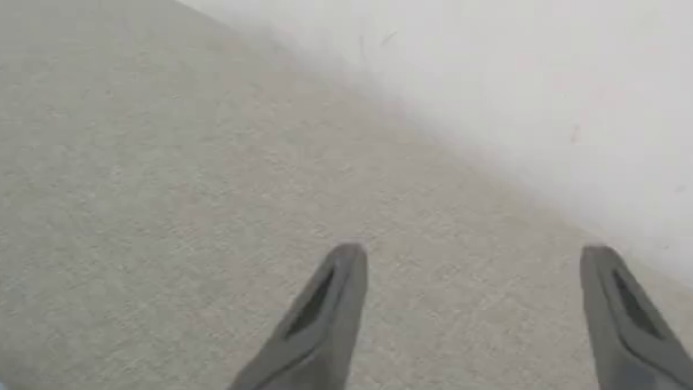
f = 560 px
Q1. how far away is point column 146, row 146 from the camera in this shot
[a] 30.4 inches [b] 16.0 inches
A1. b

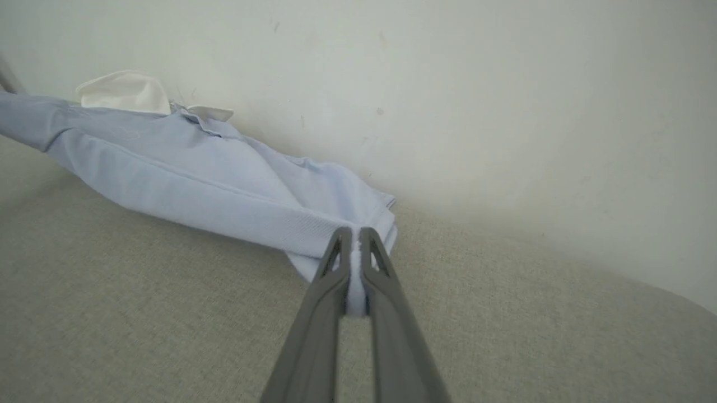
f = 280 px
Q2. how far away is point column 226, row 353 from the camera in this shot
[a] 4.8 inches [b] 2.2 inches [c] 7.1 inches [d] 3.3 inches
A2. c

